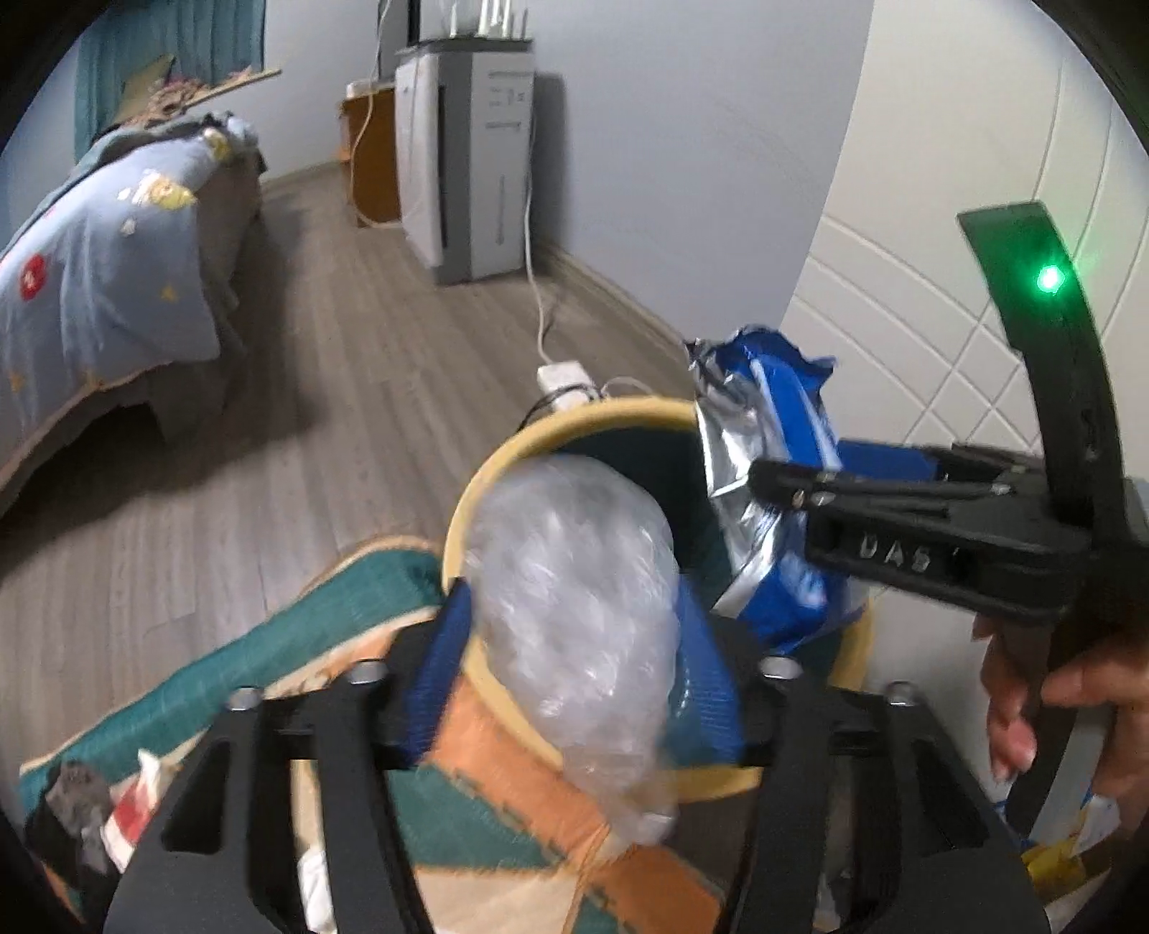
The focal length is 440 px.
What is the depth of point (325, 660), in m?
0.19
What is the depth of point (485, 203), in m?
0.84
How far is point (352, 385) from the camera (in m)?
0.70
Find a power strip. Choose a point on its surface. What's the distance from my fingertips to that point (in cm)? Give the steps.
Where the fingertips would meet: at (575, 589), depth ≈ 13.1 cm
Power strip: at (564, 374), depth ≈ 71.1 cm
Ahead = object depth - fingertip depth = 71.1 - 13.1 = 58.0 cm
Right of the fingertips ≈ -1.8 cm
Down from the fingertips ≈ -19.7 cm
Distance = √(ahead² + right² + down²) = √(58.0² + (-1.8)² + (-19.7)²) = 61.3 cm
